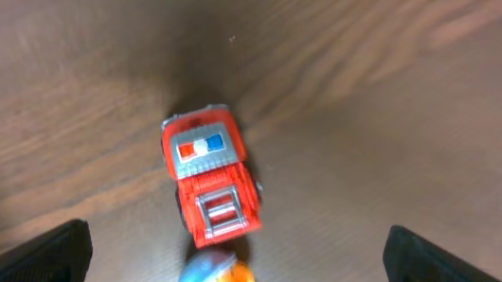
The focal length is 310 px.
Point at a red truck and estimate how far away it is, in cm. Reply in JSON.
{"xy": [203, 145], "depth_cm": 19.4}
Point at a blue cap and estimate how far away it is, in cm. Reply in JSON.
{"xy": [211, 263], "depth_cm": 22.0}
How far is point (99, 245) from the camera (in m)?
0.252
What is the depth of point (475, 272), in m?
0.065
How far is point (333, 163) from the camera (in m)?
0.267
